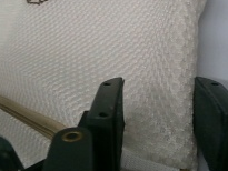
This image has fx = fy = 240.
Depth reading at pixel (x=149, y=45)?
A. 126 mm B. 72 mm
A
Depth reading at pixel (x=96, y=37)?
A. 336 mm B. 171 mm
B
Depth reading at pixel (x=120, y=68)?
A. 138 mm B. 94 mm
A
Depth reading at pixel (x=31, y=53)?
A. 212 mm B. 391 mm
A
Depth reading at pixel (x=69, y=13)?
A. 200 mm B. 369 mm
A
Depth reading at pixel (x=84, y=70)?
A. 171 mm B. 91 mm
A
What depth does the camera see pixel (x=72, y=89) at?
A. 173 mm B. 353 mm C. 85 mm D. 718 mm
A
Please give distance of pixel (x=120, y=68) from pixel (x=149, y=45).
22 mm
